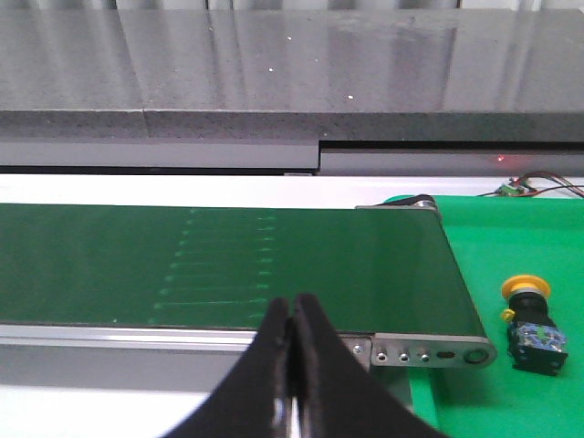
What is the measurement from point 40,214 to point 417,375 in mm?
362

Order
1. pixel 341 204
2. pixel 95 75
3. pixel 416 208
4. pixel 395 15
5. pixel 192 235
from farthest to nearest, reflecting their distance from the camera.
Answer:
pixel 395 15
pixel 95 75
pixel 341 204
pixel 416 208
pixel 192 235

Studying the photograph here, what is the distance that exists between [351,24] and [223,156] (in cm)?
50.4

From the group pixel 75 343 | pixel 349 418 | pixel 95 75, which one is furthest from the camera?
pixel 95 75

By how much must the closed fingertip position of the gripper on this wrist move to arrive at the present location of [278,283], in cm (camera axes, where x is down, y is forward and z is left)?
(2.5, 22.7, 1.4)

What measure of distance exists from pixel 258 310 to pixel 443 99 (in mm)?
401

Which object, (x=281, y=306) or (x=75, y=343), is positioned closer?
(x=281, y=306)

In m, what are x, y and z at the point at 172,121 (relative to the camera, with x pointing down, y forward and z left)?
(-0.112, 0.571, 0.157)

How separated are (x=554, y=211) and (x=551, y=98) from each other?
0.573 feet

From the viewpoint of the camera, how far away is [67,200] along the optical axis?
0.573 m

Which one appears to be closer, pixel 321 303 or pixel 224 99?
pixel 321 303

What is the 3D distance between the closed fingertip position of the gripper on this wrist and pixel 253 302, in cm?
21.6

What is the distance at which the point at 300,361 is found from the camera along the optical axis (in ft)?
0.297

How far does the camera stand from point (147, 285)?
345 mm

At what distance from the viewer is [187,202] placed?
22.37 inches

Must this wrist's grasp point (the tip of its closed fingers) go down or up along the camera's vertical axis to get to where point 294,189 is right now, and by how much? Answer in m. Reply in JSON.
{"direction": "up", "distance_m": 0.058}

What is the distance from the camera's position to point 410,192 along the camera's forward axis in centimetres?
57.2

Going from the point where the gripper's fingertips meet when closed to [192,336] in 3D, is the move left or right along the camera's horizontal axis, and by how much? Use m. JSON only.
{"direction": "left", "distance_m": 0.073}

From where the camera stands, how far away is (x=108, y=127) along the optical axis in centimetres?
57.8

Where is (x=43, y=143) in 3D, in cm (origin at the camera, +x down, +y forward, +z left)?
(-9.0, 61.9, 34.6)

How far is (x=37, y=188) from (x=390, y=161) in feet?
1.548

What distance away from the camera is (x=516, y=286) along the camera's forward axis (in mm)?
391

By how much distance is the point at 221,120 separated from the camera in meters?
0.567

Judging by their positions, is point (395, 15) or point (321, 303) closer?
point (321, 303)

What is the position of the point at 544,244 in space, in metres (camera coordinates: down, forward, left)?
(0.037, 0.484, -0.267)

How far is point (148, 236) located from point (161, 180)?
9.12 inches

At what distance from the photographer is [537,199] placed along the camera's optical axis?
0.496 metres
